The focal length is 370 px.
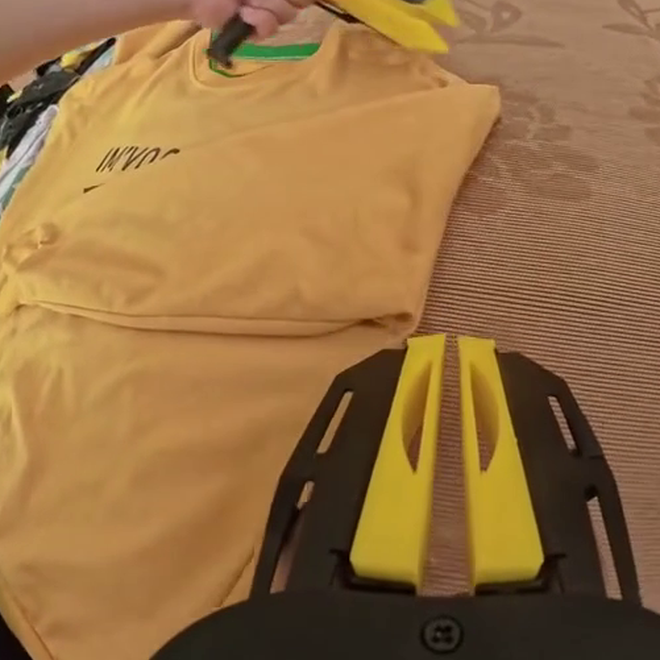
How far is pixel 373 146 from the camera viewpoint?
244 mm

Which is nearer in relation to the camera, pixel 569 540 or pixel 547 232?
pixel 569 540

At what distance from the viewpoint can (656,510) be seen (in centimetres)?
12.3

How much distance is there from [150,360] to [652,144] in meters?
0.40

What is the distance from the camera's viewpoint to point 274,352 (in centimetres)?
21.6

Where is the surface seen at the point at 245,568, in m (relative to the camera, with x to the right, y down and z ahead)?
(-0.053, 0.126, 0.178)

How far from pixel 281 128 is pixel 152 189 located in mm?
125

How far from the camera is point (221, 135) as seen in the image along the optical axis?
0.32 metres

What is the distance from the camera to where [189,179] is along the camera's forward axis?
29.5 centimetres

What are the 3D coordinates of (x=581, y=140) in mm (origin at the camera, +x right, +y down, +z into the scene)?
(178, -148, 212)

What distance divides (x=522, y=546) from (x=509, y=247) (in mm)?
188

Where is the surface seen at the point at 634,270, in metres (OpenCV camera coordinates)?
(0.179, -0.039, 0.169)

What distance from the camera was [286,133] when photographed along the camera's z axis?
0.917 ft

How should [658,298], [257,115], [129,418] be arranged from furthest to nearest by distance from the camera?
[257,115] → [129,418] → [658,298]

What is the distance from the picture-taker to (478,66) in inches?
10.69

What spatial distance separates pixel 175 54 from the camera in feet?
1.35

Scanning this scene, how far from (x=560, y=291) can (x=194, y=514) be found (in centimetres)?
24.5

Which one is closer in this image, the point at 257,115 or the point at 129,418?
the point at 129,418

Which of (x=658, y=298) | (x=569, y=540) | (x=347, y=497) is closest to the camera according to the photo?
(x=569, y=540)

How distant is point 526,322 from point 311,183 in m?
0.17

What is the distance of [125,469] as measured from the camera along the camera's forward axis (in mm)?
214

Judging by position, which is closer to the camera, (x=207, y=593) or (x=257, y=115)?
(x=207, y=593)

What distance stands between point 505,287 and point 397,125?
0.472 ft
